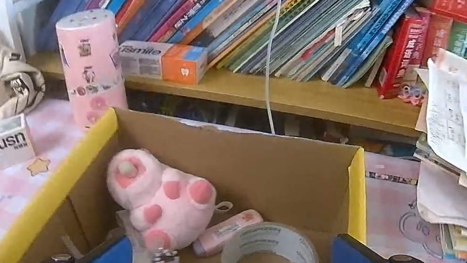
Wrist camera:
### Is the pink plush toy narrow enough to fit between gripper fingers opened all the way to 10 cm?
Yes

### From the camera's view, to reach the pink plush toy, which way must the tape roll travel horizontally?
Left

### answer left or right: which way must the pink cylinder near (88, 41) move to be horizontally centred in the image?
Right

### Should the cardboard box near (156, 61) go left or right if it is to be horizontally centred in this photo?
Right

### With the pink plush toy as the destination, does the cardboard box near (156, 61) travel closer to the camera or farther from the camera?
Closer

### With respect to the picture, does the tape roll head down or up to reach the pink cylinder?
Up

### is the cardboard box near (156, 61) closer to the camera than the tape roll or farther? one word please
Farther

